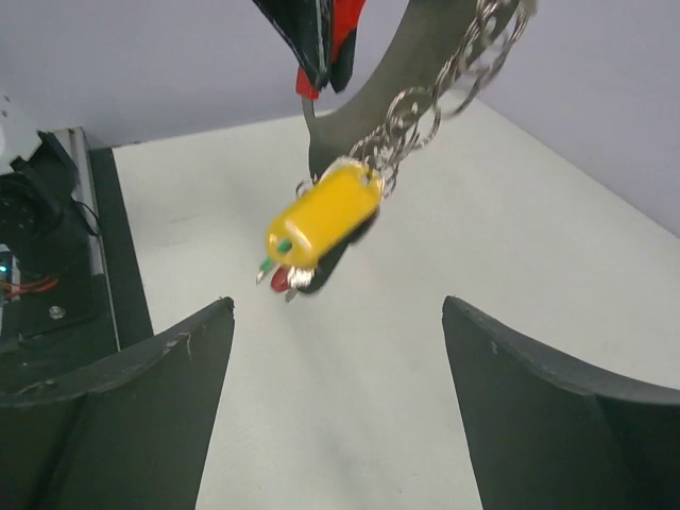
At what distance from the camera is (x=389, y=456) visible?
35.6cm

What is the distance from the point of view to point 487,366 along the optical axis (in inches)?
4.15

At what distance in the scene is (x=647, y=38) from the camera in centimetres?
55.9

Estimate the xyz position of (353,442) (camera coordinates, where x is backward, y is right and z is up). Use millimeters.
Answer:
(-362, 11, -160)

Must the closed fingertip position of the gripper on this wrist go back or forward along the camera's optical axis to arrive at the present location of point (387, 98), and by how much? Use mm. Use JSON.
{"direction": "forward", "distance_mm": 18}

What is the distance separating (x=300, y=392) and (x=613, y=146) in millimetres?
608

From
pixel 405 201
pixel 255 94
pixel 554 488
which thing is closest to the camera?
pixel 554 488

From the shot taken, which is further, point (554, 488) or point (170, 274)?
point (170, 274)

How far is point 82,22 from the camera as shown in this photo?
1.903ft

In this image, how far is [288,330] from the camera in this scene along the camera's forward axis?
17.22 inches

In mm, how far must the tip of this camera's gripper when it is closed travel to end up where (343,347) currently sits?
287

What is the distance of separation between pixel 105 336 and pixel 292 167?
0.35m

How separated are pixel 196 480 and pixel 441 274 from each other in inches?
16.93

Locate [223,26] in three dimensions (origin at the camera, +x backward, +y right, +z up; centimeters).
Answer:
(-66.4, -19.0, 37.8)

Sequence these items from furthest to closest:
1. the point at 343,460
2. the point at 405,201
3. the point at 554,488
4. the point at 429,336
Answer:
1. the point at 405,201
2. the point at 429,336
3. the point at 343,460
4. the point at 554,488

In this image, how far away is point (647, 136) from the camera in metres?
0.59

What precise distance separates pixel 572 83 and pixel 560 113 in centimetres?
5.0

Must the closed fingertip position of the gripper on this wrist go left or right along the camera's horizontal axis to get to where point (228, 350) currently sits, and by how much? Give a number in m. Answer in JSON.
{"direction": "left", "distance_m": 0.038}

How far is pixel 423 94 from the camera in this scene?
154mm

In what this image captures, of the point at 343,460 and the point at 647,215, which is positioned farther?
the point at 647,215

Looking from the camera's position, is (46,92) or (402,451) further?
(46,92)

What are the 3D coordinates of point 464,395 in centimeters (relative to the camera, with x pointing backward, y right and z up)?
(-12.4, 3.7, -4.1)

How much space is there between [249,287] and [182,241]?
11.6 centimetres

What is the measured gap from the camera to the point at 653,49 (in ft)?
1.82

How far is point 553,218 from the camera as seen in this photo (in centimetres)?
59.9

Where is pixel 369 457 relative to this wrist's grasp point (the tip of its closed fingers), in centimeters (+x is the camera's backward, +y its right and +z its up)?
(-20.5, 2.5, -15.2)

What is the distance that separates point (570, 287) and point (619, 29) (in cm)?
38.9
